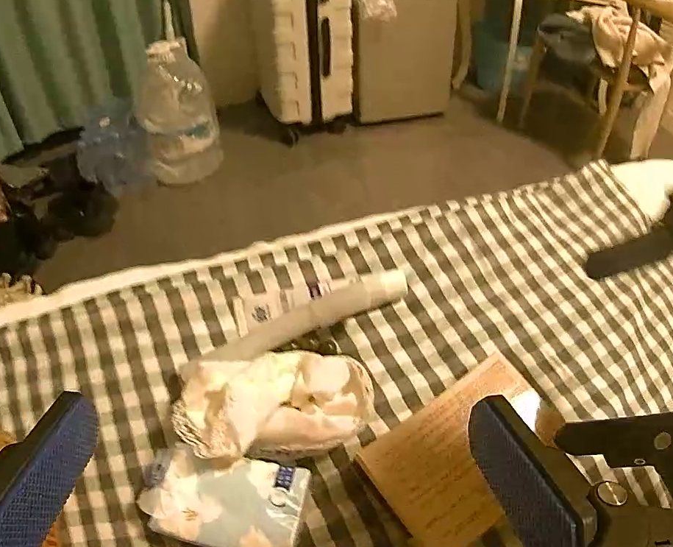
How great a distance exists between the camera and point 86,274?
1.103 meters

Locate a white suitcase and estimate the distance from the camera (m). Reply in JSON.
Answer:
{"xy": [304, 44], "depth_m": 1.313}

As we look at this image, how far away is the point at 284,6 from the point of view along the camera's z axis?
119.9cm

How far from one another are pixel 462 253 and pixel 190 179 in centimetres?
121.4

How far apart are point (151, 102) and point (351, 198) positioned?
0.668 meters

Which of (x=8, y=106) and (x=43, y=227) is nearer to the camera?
(x=43, y=227)

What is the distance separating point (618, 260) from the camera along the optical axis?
0.200m

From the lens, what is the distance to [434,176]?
1459mm

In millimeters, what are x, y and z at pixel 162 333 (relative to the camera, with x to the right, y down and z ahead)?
(-111, 39, 275)

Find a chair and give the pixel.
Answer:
(650, 1)

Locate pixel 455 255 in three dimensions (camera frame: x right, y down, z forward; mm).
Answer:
(89, -13, 330)

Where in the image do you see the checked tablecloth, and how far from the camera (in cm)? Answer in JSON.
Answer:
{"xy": [484, 265], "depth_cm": 32.7}

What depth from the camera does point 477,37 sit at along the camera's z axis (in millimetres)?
1765

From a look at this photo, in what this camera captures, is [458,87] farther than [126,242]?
Yes

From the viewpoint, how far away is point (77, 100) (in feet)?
5.117

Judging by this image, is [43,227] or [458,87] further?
[458,87]

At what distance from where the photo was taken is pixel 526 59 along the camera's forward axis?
62.19 inches

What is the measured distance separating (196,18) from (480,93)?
1269 mm

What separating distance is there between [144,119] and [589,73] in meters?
1.479

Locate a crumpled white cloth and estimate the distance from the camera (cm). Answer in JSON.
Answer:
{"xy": [274, 405], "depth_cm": 21.8}

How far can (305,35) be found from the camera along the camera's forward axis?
1292 mm

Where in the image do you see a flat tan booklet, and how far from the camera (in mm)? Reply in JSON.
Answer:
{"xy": [436, 464], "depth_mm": 207}

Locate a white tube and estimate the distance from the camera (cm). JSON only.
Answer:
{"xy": [322, 309], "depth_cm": 28.2}
